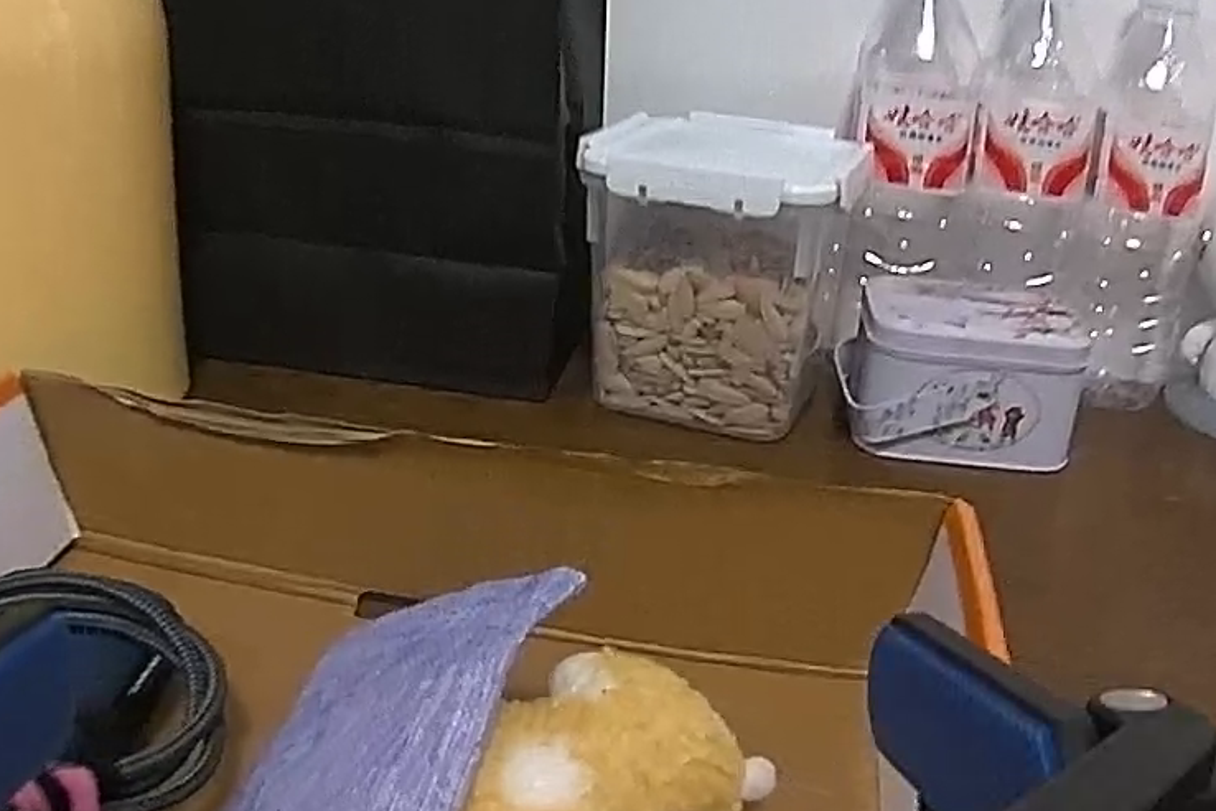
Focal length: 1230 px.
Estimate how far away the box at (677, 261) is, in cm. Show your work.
Actual size ~ 11.0 cm
Endpoints: (593, 243), (835, 295)
Size in the image = sqrt((835 - 593)**2 + (295 - 243)**2) = 248 px
Depth = focal length * actual size / size in the image = 1230 * 11.0 / 248 = 54.6 cm
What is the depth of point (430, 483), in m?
0.392
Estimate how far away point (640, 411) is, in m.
0.562
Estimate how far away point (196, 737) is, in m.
0.303
